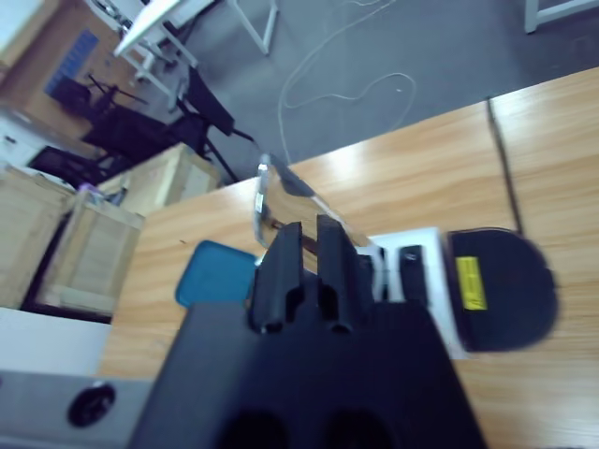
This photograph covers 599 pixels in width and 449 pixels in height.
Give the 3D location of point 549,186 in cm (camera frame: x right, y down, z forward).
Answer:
(33.7, -7.1, 38.1)

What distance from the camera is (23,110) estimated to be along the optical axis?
3256 mm

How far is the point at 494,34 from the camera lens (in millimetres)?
1458

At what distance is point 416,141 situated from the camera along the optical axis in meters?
0.525

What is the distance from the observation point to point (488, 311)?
0.224 meters

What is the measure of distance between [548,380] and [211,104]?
198.6cm

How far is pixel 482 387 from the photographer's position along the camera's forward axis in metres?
0.334

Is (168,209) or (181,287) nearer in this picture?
(181,287)

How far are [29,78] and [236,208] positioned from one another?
4.574m

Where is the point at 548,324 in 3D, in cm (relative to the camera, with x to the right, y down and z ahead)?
(17.7, 6.4, 20.0)

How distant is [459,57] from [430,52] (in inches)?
7.73

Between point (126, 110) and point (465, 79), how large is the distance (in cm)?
176.6

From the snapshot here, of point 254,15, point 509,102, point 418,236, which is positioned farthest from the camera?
point 254,15

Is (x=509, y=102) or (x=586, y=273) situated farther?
(x=509, y=102)

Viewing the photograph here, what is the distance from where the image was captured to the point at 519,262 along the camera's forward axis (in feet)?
0.737

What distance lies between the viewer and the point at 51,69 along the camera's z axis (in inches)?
137.23

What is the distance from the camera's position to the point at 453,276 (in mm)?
246
